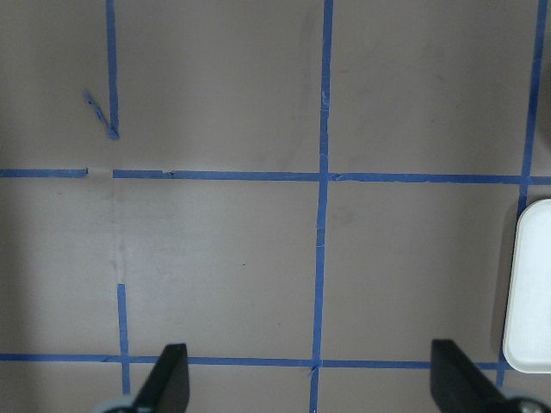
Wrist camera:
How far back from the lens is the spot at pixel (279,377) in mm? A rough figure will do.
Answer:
518 millimetres
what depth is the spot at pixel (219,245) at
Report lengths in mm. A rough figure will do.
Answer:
490 millimetres
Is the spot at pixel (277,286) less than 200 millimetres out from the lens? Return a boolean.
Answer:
false
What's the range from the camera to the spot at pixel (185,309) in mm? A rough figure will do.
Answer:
504 millimetres
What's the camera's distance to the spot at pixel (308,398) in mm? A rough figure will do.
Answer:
523 millimetres
